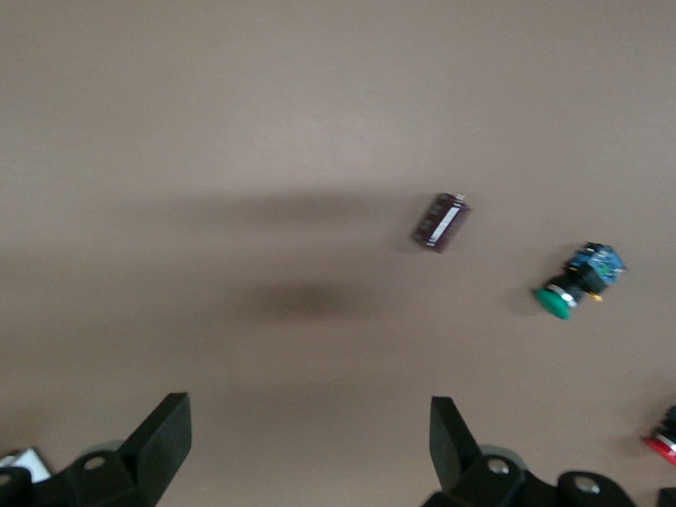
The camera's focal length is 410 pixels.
### how far is the dark purple component at (440, 222) from the surface at (626, 141) in real life
(in centimetres)
around 20.2 cm

### Judging from the image, how far is the surface at (449, 85) from the green-capped button at (576, 286)? (in centimetres)
around 22.8 cm

### What distance is the green-capped button at (576, 286) from the camera at? (in centimetres)
around 39.5 cm

### How far is it from the surface at (517, 290) over to the surface at (356, 277)? (in centimetres)
around 16.6 cm

### At what distance from the camera does the surface at (517, 290) appear? (in centimetres)
around 41.7 cm

### What depth would a depth sensor at the camera report for the dark purple component at (440, 222)? (in centimetres)
around 37.4 cm

### From the camera's point of view, is the surface at (356, 277) or the surface at (124, 486) farther away?
the surface at (356, 277)

### From the camera, how far is the surface at (97, 428)? (in centimetres)
around 42.5 cm

